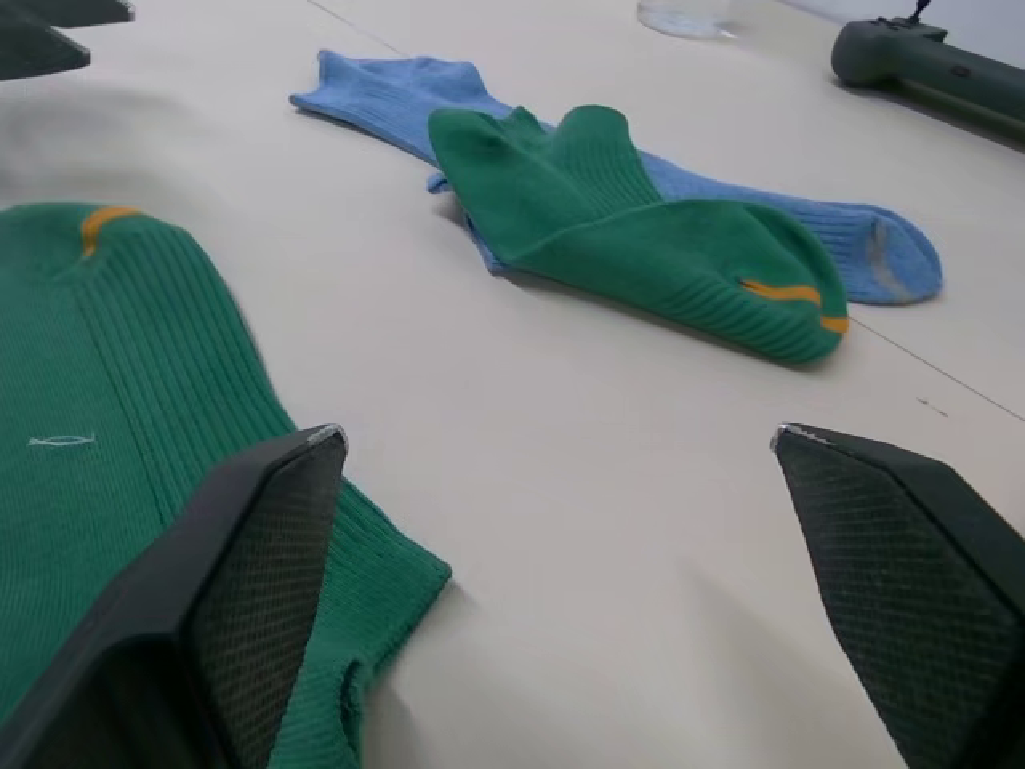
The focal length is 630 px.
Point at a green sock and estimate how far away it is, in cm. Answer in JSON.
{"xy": [564, 204], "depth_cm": 24.1}
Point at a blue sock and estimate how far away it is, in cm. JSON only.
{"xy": [888, 263], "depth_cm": 26.3}
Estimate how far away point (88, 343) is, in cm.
18.3
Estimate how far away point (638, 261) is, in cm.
22.4
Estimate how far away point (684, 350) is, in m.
0.22
